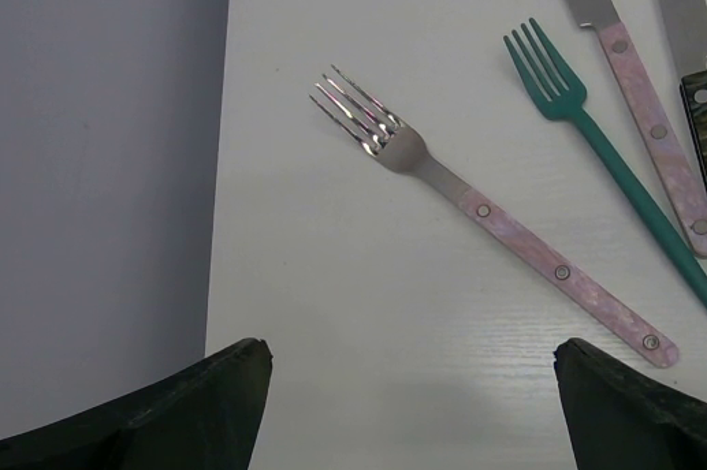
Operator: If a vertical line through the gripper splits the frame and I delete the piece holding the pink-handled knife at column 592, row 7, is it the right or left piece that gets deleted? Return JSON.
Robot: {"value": "right"}
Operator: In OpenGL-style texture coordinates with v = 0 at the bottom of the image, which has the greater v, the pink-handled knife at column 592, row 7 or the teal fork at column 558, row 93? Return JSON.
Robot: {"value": "the pink-handled knife"}
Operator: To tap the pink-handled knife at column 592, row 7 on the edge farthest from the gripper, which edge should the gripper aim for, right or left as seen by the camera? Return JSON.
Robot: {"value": "right"}
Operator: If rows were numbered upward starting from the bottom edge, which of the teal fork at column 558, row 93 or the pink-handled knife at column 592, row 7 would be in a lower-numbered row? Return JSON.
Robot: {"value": "the teal fork"}
